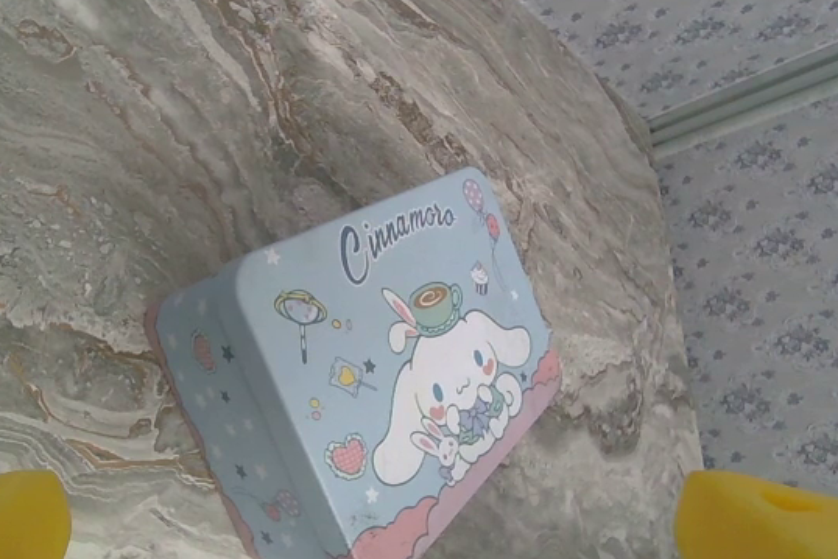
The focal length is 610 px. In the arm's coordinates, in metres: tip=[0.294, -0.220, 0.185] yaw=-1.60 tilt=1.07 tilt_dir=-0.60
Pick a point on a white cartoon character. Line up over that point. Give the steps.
White cartoon character: at (441, 382)
Spot straight below the gripper: (18, 511)
Error right in the picture ≈ 0.133 m
Error up in the picture ≈ 0.053 m
Picture right, in the arm's axes = (cos(yaw), sin(yaw)) = (cos(-1.60), sin(-1.60)) = (-0.029, -1.000)
Picture up, in the arm's axes = (-sin(yaw), cos(yaw)) = (1.000, -0.029)
Move = error right × picture right + error up × picture up = 0.133 × (-0.029, -1.000) + 0.053 × (1.000, -0.029) = (0.049, -0.135) m
Target = tip + move = (0.294, -0.220) + (0.049, -0.135) = (0.343, -0.355) m
Distance to move = √(0.049² + (-0.135)²) = 0.144 m
Already lined up (within 0.02 m)? 0.144 ≥ 0.02, so no
